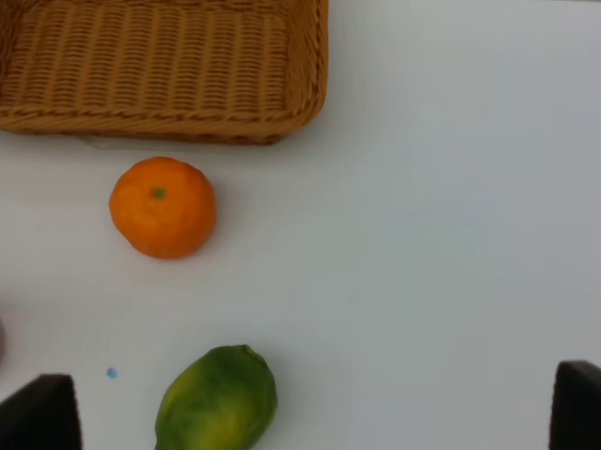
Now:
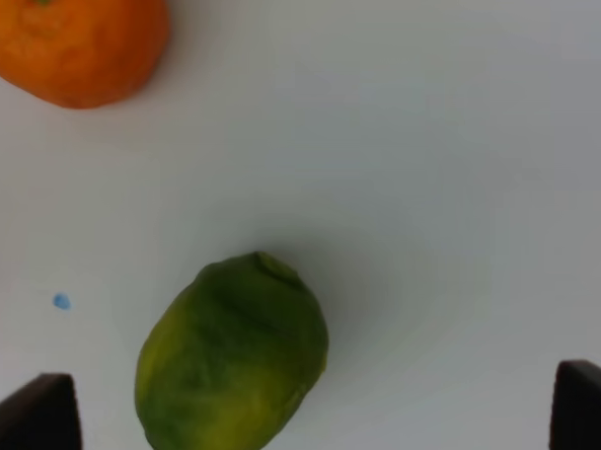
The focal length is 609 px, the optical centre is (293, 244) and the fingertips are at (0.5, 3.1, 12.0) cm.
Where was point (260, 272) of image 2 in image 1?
[245, 354]
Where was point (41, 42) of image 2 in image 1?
[152, 217]
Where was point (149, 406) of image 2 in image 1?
[166, 421]
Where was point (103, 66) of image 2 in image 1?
[181, 232]
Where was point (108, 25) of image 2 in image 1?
[189, 214]
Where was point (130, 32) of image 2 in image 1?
[199, 218]
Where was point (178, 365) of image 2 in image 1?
[190, 395]
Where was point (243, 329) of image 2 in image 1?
[231, 378]
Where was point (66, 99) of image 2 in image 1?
[155, 248]
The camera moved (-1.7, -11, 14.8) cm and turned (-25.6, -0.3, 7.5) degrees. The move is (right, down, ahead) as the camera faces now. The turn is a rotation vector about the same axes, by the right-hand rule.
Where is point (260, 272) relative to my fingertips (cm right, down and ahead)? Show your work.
Match in image 1: (245, 354)
Lens distortion: small
Corrected for the turn = (245, 354) rotated by (25.6, 0.3, -7.5) degrees = (244, 83)
Shift in y = 83 - 272 = -189 px
Pixels from centre = 83 - 244 = -161 px
Depth = (focal length * move down - pixels from centre * move ahead) / shift = (609 * (-11) - (-161) * 14.8) / (-189) = (-6699 - (-2382.8)) / (-189) = -4316.2 / (-189) = 22.8 cm
Right of the camera = (x - centre x) * depth / focal length = (260 - 293) * 22.8 / 609 = -1.2 cm
Down from the camera = (y - centre y) * depth / focal length = (272 - 244) * 22.8 / 609 = 1.0 cm
Offset = (right, down, depth) - fingertips = (-1.2, 1.0, 22.8) - (0.5, 3.1, 12.0) = (-1.7, -2.1, 10.8) cm
Would closing now pinch that exact spot? no
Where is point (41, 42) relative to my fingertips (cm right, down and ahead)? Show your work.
Match in image 1: (152, 217)
Lens distortion: small
Corrected for the turn = (152, 217) rotated by (25.6, 0.3, -7.5) degrees = (116, -58)
Shift in y = -58 - 42 = -100 px
Pixels from centre = -58 - 244 = -302 px
Depth = (focal length * move down - pixels from centre * move ahead) / shift = (609 * (-11) - (-302) * 14.8) / (-100) = (-6699 - (-4469.6)) / (-100) = -2229.4 / (-100) = 22.3 cm
Right of the camera ≈ -9.1 cm
Down from the camera ≈ -7.3 cm
Offset = (right, down, depth) - fingertips = (-9.1, -7.3, 22.3) - (0.5, 3.1, 12.0) = (-9.6, -10.4, 10.3) cm
Would closing now pinch that exact spot? no
